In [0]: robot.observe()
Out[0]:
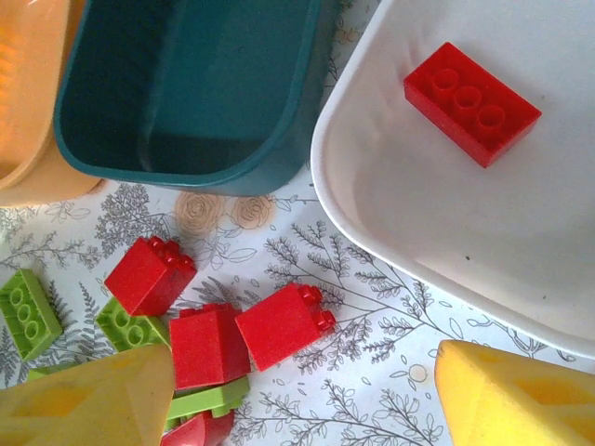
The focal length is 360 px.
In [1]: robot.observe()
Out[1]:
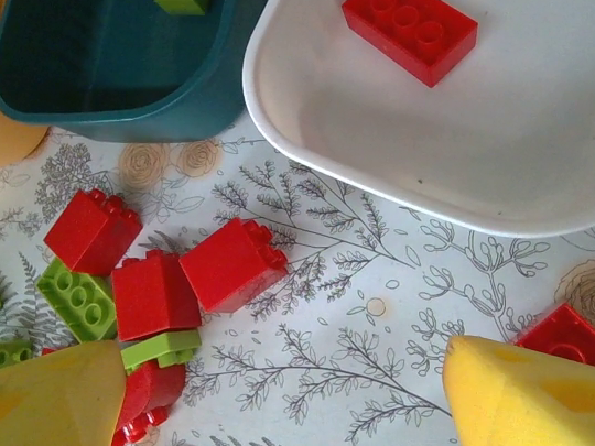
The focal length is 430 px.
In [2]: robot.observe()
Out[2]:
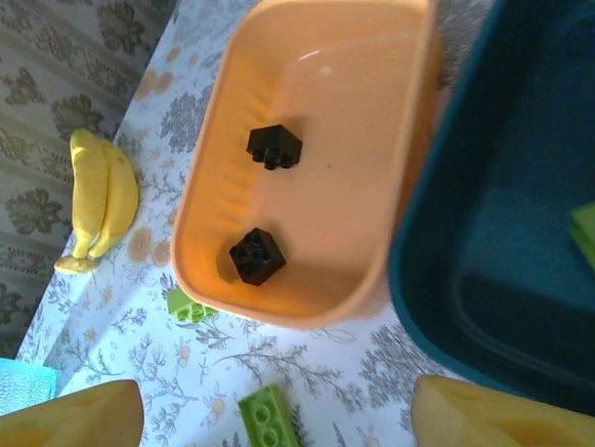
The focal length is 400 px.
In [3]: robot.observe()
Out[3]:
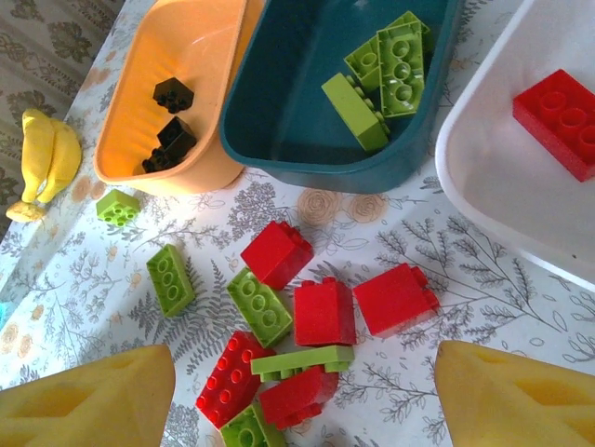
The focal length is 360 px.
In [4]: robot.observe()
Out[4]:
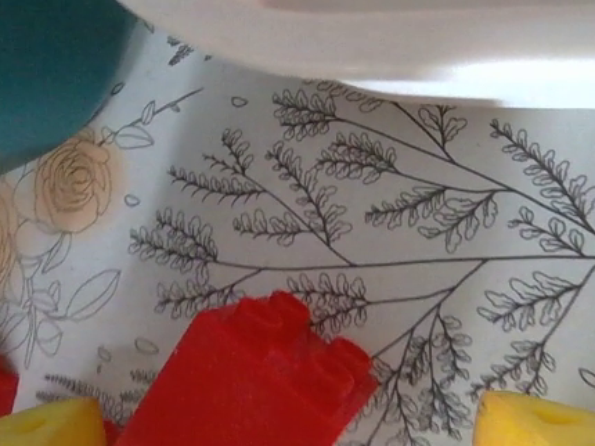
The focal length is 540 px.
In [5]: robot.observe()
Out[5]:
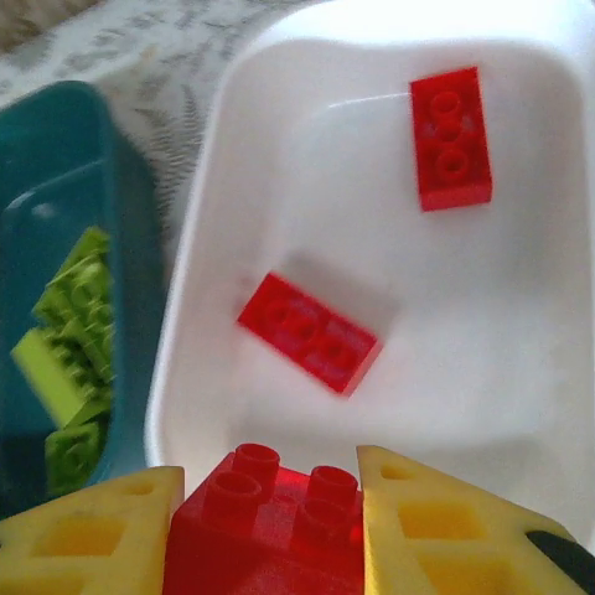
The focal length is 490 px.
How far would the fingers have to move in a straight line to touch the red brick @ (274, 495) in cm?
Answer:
1.6 cm
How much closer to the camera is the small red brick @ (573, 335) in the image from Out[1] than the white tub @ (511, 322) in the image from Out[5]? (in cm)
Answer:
4.9 cm
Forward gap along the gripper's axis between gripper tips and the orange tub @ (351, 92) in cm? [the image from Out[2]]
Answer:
26.4 cm
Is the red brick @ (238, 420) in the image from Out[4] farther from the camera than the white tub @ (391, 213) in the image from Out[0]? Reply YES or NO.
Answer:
NO
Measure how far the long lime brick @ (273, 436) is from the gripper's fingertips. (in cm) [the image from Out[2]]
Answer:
20.0 cm
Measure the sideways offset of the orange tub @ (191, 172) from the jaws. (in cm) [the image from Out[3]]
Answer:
left: 9.1 cm
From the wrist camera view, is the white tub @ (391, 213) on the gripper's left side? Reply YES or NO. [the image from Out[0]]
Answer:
NO
